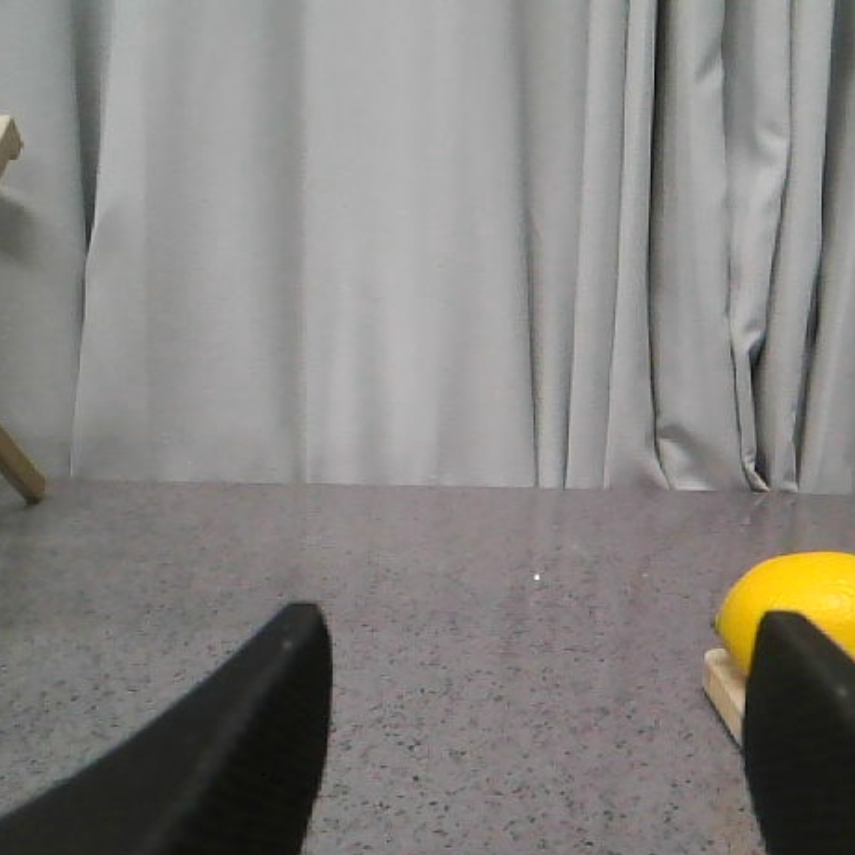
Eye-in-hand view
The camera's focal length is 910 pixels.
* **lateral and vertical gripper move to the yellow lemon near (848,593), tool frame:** Right by 13.3 centimetres, down by 14.0 centimetres.
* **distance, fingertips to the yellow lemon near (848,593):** 30.8 centimetres.
